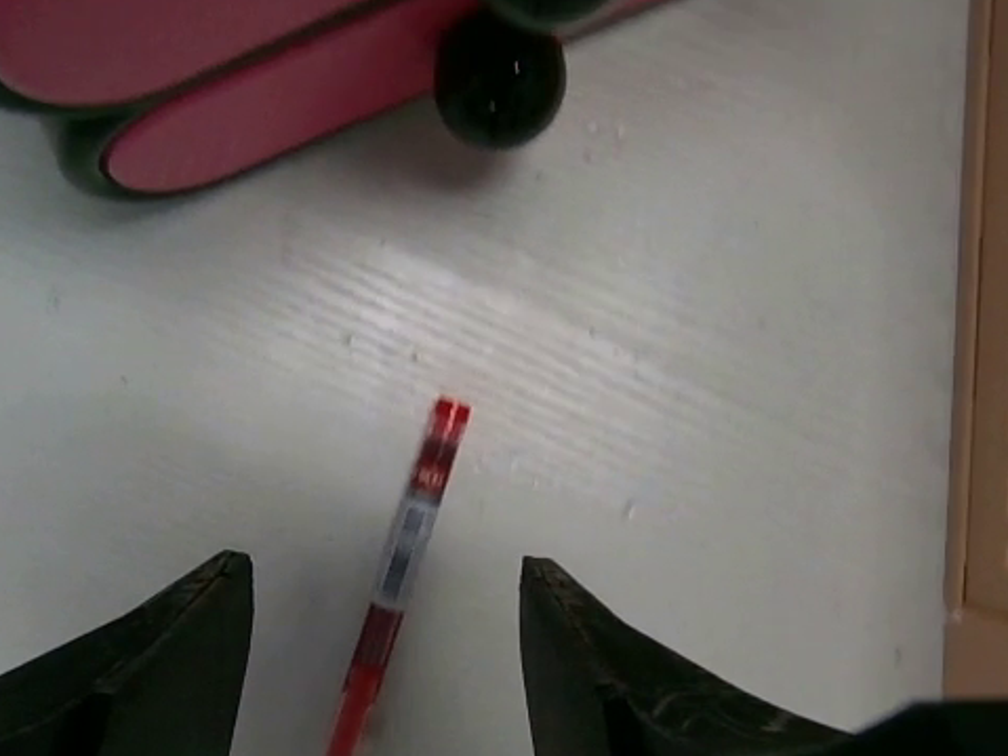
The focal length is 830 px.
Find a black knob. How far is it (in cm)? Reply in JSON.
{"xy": [499, 72], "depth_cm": 17.9}
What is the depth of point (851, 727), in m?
0.237
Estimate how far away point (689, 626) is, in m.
0.233
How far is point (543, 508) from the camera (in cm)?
22.9
